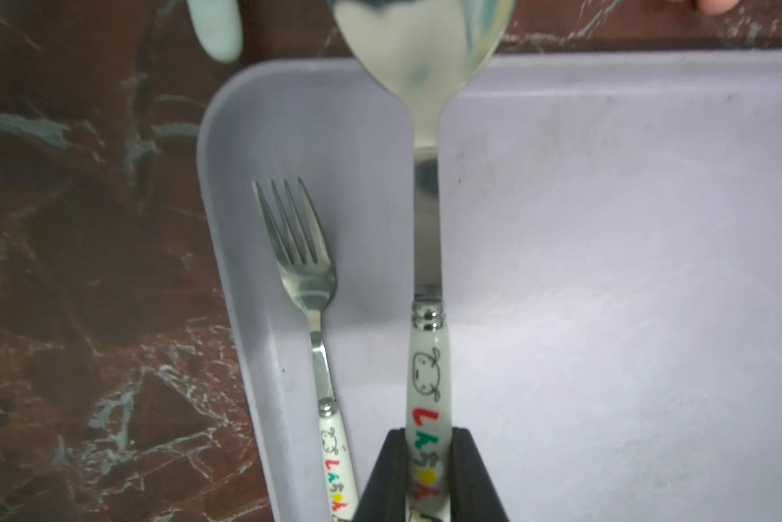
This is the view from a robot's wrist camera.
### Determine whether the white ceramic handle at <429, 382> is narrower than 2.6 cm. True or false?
true

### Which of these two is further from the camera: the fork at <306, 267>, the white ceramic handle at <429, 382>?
the fork

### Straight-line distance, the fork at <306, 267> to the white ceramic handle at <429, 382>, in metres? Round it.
approx. 0.08 m

